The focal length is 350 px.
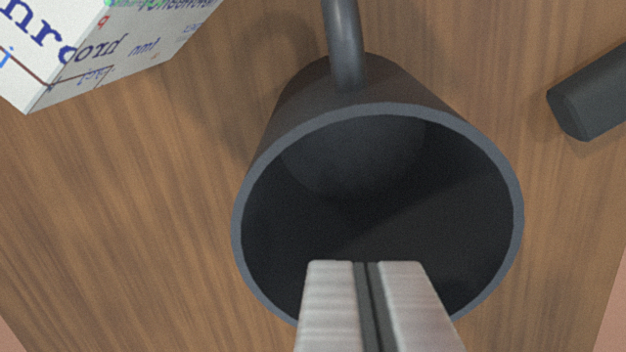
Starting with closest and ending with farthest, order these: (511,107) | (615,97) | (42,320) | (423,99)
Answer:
1. (423,99)
2. (615,97)
3. (511,107)
4. (42,320)

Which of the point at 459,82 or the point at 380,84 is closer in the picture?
the point at 380,84

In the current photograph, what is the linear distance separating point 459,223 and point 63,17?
0.14 metres

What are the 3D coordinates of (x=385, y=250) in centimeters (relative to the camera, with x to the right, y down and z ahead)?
(3.4, 3.4, 16.3)

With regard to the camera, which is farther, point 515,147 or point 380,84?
point 515,147

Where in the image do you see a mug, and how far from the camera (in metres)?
(373, 182), 0.205 metres

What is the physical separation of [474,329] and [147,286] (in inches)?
9.41

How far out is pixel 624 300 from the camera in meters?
0.25

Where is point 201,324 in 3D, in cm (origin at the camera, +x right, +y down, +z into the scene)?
(-8.3, 11.1, 26.5)

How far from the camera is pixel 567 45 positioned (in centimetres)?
17.4

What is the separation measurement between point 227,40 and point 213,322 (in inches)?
7.84

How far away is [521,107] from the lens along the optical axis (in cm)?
18.8

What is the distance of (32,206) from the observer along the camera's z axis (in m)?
0.22

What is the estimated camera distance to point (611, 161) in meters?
0.20

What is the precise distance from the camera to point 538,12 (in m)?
0.17

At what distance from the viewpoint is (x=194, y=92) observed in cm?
18.8

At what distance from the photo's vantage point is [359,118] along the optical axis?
0.19 meters

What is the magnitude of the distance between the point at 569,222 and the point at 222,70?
0.736 feet

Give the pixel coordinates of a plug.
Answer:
(592,97)
